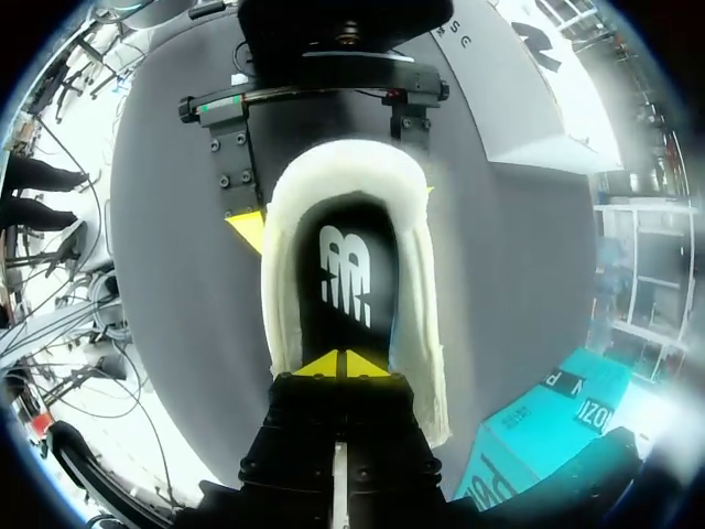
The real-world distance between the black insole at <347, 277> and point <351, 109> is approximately 14 cm.
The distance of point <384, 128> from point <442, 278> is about 14 cm.
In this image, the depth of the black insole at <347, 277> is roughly 13 cm.
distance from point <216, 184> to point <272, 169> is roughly 5 cm
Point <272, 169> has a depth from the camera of 16 cm.
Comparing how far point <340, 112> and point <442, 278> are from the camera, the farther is point <442, 278>.
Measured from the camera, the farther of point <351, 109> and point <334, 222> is point <351, 109>.
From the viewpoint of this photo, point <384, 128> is 17 cm away.
